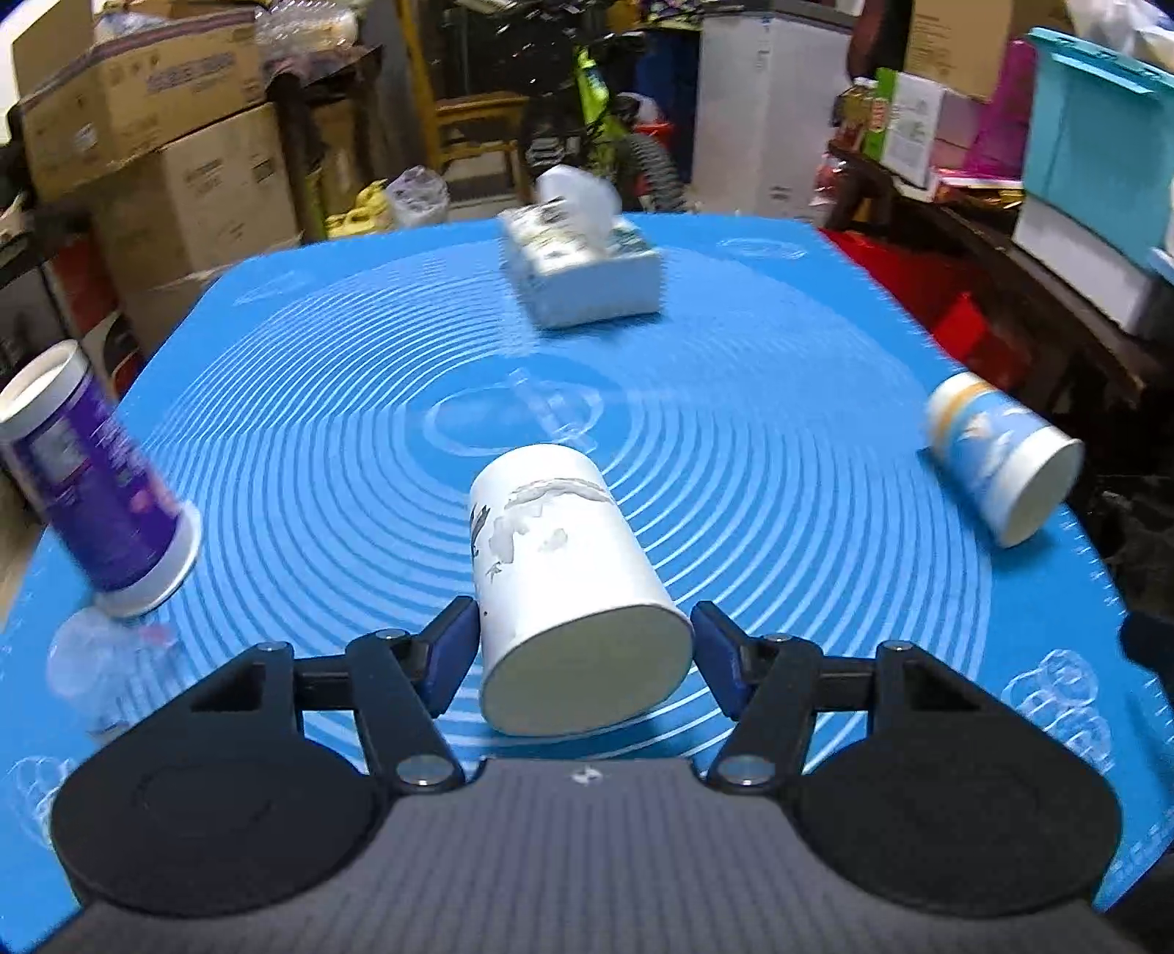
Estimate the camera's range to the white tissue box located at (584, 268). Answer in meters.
About 0.33 m from the camera.

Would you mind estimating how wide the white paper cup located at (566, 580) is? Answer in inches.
2 in

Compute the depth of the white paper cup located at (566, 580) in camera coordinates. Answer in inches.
It's about 5 in away.

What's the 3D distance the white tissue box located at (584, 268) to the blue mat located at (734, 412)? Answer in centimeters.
About 13 cm, straight-line.

